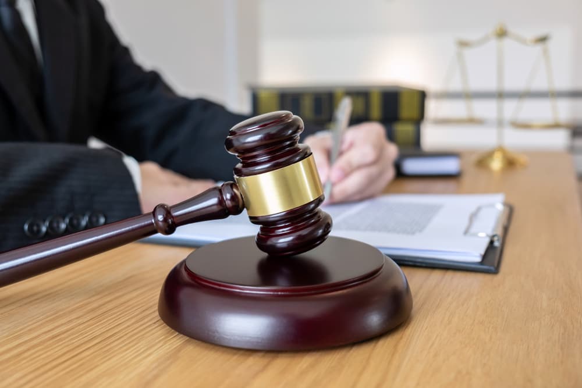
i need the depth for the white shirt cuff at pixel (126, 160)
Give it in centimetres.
83.5cm
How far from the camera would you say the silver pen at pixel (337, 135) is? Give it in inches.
36.1in
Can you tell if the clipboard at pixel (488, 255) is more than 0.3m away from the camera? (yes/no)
Yes
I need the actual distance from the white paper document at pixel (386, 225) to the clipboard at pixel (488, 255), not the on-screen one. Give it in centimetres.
11.2cm
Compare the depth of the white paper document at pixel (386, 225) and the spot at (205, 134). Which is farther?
The spot at (205, 134)
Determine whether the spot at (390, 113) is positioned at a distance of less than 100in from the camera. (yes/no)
Yes
